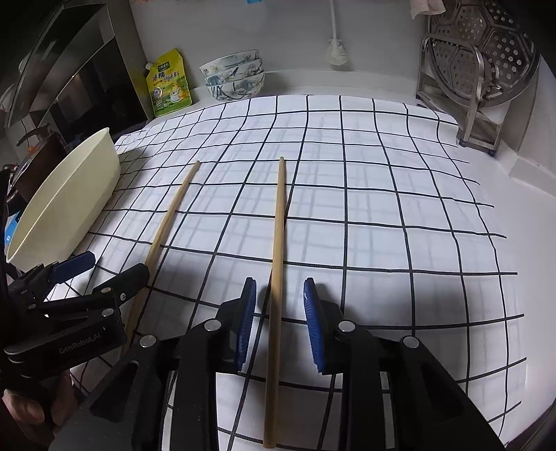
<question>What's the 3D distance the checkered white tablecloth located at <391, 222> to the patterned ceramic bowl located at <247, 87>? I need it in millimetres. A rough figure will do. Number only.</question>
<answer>339</answer>
